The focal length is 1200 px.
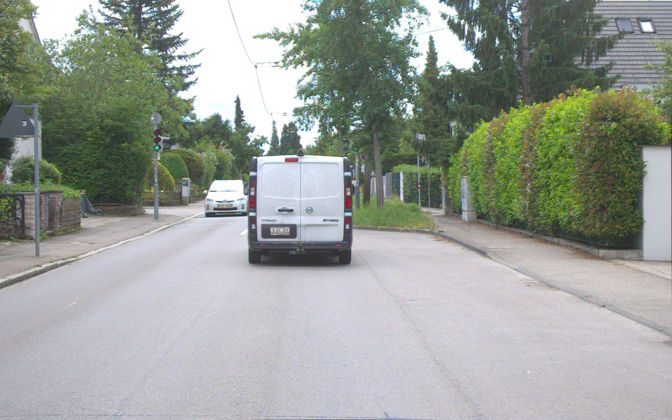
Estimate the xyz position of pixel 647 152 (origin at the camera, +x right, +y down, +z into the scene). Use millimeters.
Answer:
(5739, -976, 21915)

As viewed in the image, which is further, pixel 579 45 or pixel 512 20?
pixel 512 20

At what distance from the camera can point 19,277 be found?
18.6 m

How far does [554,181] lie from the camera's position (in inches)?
1018

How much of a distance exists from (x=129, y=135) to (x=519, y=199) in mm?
21127

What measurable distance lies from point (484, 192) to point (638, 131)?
14545mm

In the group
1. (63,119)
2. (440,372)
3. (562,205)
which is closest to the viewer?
(440,372)

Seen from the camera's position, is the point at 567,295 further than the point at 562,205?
No

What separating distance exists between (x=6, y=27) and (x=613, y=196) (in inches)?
750

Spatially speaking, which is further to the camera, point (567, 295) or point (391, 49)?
point (391, 49)

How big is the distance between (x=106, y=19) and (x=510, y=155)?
49181 millimetres

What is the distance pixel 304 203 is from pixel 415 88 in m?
17.7

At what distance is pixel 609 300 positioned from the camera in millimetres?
15751

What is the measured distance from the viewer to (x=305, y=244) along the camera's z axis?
20271 millimetres

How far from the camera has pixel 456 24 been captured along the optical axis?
4591 cm

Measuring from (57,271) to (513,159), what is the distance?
14096mm

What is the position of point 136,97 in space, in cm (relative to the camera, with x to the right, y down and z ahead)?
(-784, -429, 4766)

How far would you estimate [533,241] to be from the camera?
27818mm

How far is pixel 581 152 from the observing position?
22807 mm

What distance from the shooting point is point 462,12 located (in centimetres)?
4450

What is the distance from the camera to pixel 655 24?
67.3 m

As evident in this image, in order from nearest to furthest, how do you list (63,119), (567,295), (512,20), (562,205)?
(567,295), (562,205), (512,20), (63,119)

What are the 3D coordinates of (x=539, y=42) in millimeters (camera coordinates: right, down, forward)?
(7342, -5806, 42834)
